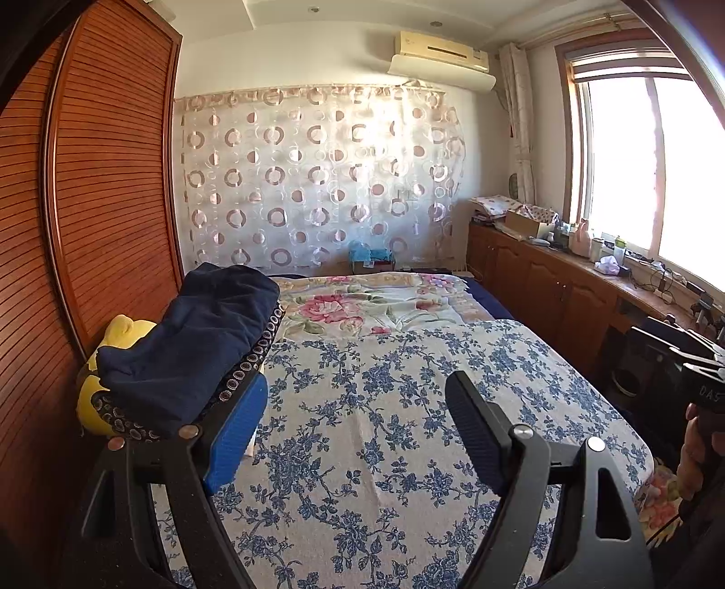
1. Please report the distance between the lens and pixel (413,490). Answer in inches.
9.0
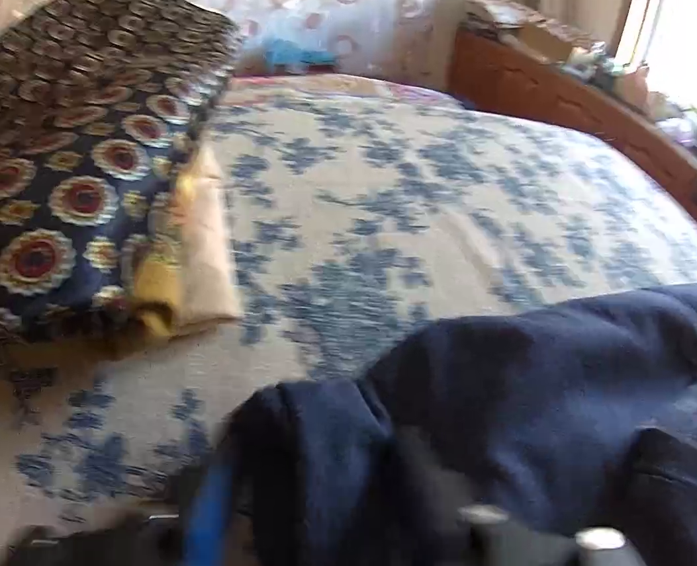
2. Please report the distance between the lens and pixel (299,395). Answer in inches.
4.5
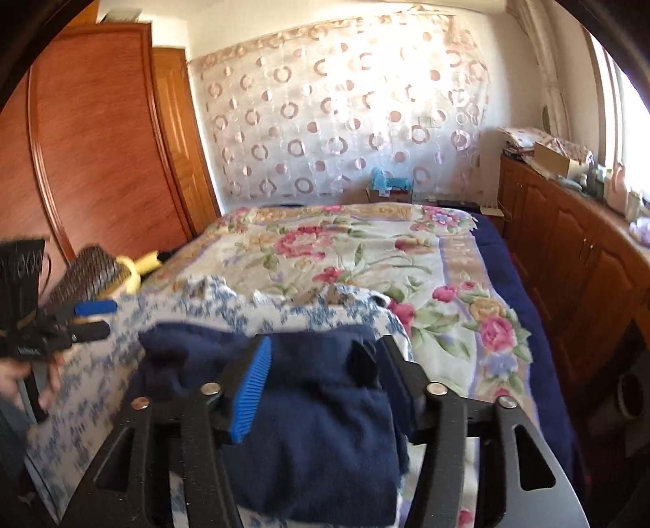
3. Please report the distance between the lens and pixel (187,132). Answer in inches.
64.7
